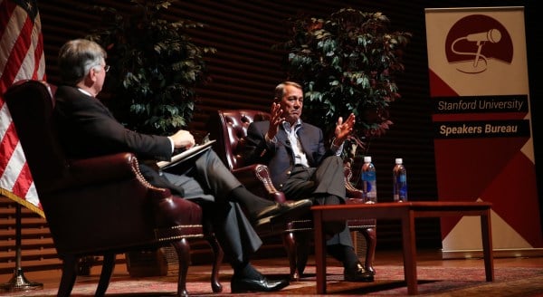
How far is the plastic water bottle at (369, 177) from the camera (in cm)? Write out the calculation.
Edges: (367, 156), (369, 203)
Physical span ~ 24.8 cm
Apparent span = sqrt((369 - 367)**2 + (203 - 156)**2) = 47 px
Focal length ~ 780 px
Distance from the camera = focal length * physical span / apparent span = 780 * 24.8 / 47 = 411.6 cm
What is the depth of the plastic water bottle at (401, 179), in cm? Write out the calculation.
Edges: (399, 158), (400, 201)
Physical span ~ 22.4 cm
Apparent span = sqrt((400 - 399)**2 + (201 - 158)**2) = 43 px
Distance from the camera = focal length * physical span / apparent span = 780 * 22.4 / 43 = 406.3 cm
